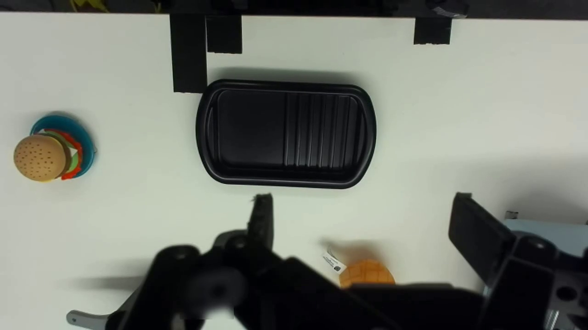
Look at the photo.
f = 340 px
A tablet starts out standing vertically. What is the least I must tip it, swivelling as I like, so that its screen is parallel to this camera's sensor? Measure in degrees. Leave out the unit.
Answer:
73
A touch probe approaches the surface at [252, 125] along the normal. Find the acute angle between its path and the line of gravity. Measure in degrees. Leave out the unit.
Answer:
1
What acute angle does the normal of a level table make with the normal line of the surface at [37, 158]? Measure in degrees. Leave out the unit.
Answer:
13
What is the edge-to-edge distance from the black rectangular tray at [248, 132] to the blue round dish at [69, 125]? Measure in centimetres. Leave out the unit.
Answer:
16.8
